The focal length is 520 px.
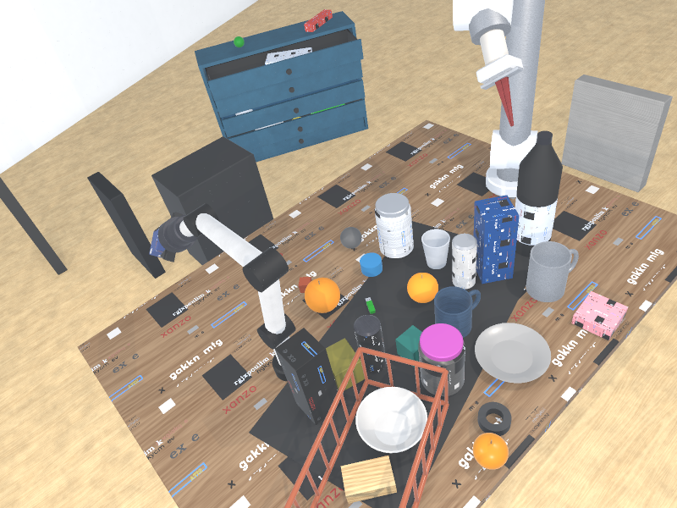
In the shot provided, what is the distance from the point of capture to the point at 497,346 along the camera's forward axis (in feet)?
3.570

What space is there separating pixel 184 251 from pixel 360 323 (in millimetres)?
1619

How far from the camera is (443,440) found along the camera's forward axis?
96.6 cm

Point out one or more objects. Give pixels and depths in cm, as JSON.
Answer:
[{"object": "can", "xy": [371, 341], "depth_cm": 101.4}, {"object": "mug", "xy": [454, 305], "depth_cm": 115.6}, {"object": "cup", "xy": [436, 254], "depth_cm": 123.3}]

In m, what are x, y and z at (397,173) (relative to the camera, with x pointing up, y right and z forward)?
(0.245, 0.178, 1.589)

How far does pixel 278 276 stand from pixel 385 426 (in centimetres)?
37.1

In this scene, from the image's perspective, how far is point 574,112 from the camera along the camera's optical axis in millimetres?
2272

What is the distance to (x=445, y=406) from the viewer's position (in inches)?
39.42

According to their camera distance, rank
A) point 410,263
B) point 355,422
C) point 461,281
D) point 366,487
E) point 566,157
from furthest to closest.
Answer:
1. point 566,157
2. point 410,263
3. point 461,281
4. point 355,422
5. point 366,487

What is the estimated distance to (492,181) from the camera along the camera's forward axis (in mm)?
1433

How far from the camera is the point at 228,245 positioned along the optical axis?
3.170 feet

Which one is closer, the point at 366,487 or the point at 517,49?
the point at 366,487

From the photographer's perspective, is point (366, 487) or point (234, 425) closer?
point (366, 487)

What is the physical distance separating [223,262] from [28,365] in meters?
1.214

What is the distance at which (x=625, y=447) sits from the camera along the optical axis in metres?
1.502

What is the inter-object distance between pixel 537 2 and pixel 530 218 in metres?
0.467

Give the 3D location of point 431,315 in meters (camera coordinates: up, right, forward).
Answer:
(-0.138, 0.209, 1.179)

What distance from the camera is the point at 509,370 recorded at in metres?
1.044
